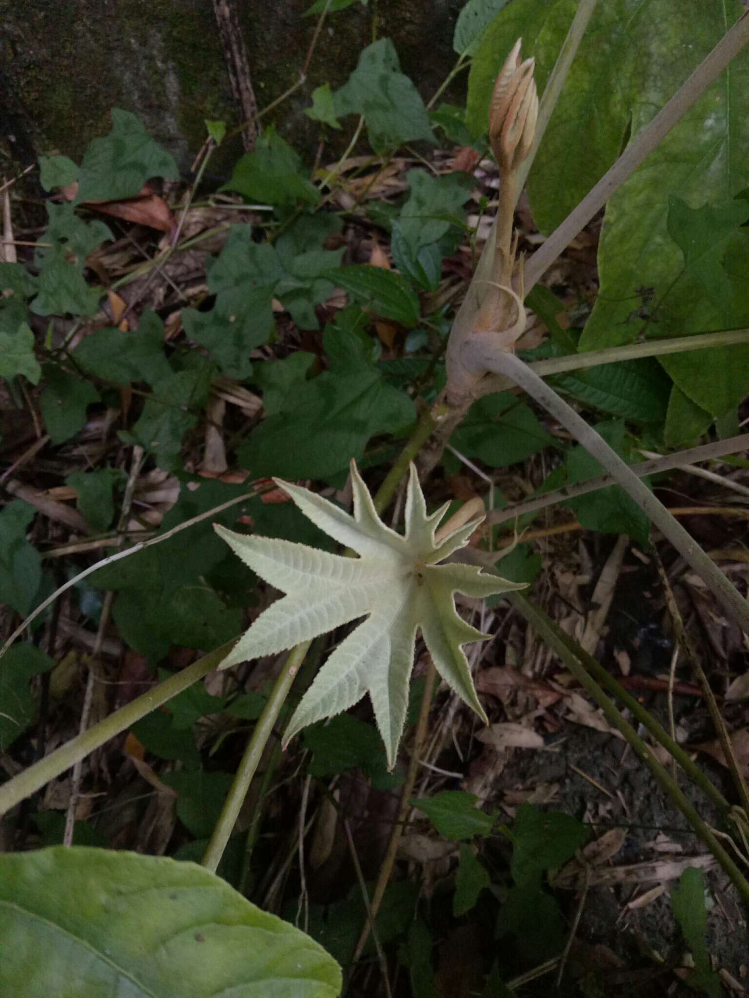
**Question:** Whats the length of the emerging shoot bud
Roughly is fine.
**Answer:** ~3 in

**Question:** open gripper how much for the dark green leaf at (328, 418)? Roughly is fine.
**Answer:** ~3 in

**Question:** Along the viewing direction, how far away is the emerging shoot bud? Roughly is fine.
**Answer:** ~17 in

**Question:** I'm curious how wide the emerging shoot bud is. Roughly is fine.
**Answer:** ~1 in

